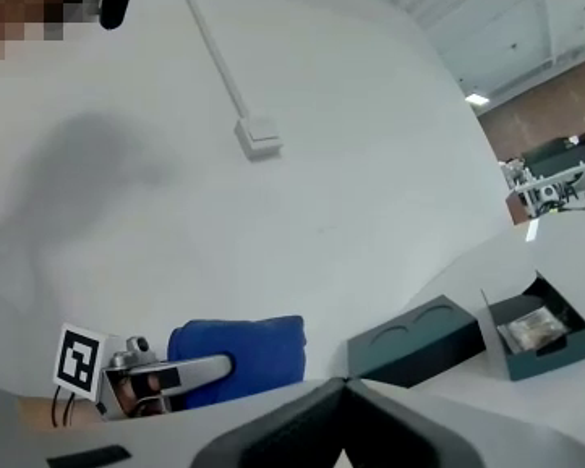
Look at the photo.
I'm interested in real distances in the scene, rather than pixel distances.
> How far would I have to move to get from the spot at (499, 89) to the spot at (352, 159) in a straight line?
Around 578.5 cm.
> Taking 10 cm as the threshold, is the cloth near (237, 355) beyond it from the camera? Return a boolean.
True
> What distance separates the spot at (475, 300) from the camera?
Around 45.8 cm.
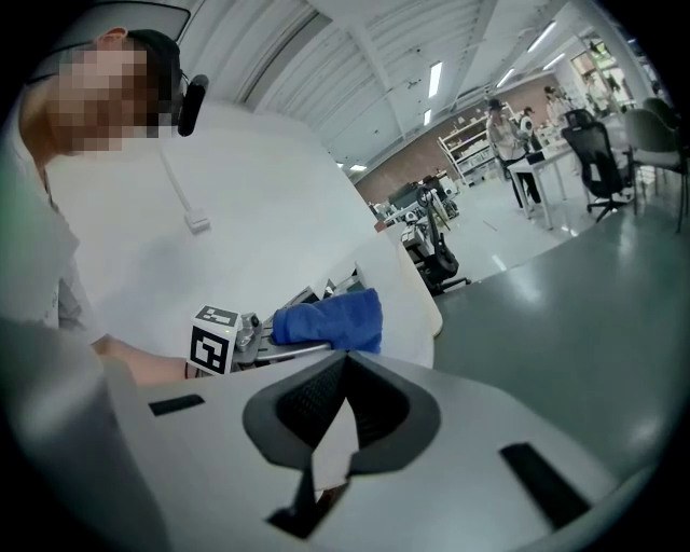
> How far would I have to move to get from the cloth near (330, 319) to the spot at (414, 151) in a straight line?
Around 619.6 cm.
> Taking 50 cm as the threshold, is the spot at (335, 237) beyond it from the camera? Return a boolean.
True
> What distance separates the cloth near (330, 319) from the camera?
Around 22.6 cm.
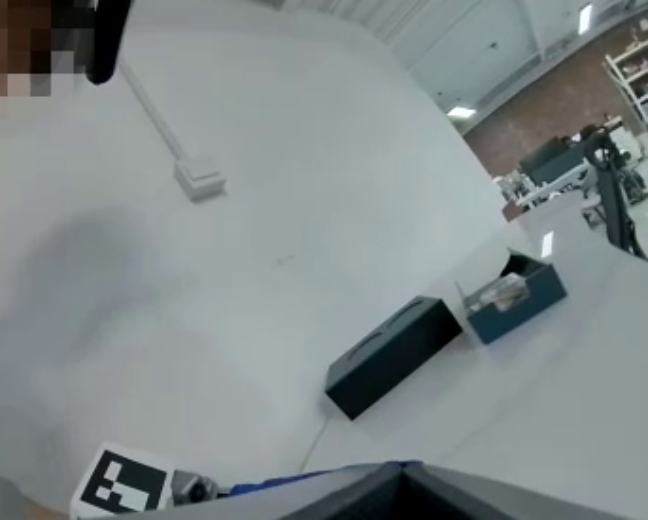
> How far would I have to move to get from the spot at (144, 256) to the tabletop near (605, 399) in a straight line?
Around 70.3 cm.
> Taking 30 cm as the threshold, is the tabletop near (605, 399) beyond it from the camera? Return a boolean.
False
> What distance separates the spot at (144, 256) from the camera?
Around 55.1 cm.
